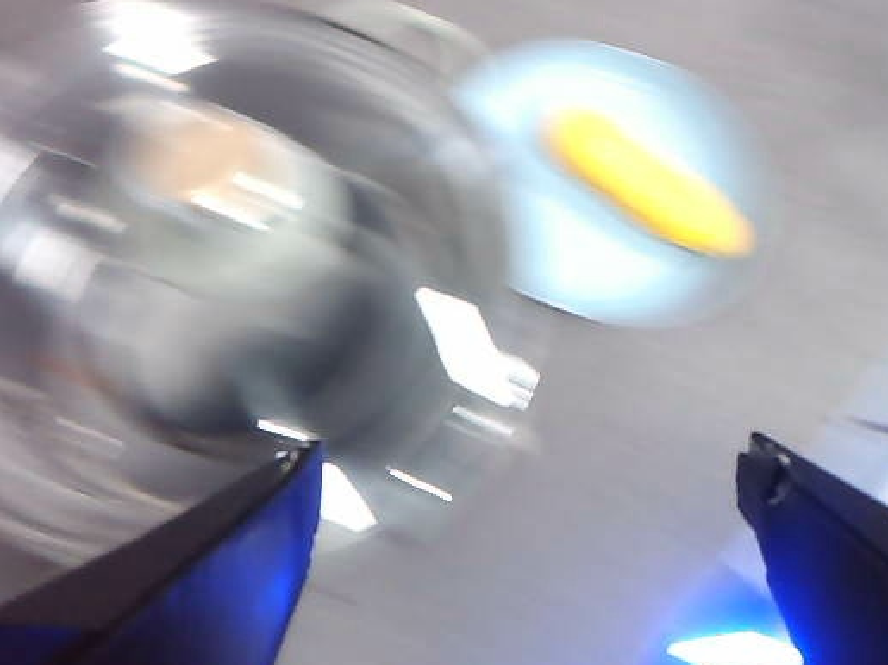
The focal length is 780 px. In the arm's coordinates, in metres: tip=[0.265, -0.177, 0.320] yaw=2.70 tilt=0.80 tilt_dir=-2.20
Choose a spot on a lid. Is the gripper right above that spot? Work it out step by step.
Lid: pixel (228, 235)
Going straight down, the gripper lands at: (423, 605)
Offset right in the picture ≈ -0.086 m
Offset up in the picture ≈ 0.115 m
Picture right, in the arm's axes = (cos(yaw), sin(yaw)) = (cos(2.70), sin(2.70)) = (-0.904, 0.427)
Picture up, in the arm's axes = (-sin(yaw), cos(yaw)) = (-0.427, -0.904)
Move = offset right × picture right + offset up × picture up = -0.086 × (-0.904, 0.427) + 0.115 × (-0.427, -0.904) = (0.029, -0.141) m
Target = tip + move = (0.265, -0.177) + (0.029, -0.141) = (0.294, -0.318) m
Length of the move = √(0.029² + (-0.141)²) = 0.144 m
Lined up (within 0.02 m)? 0.144 ≥ 0.02, so no
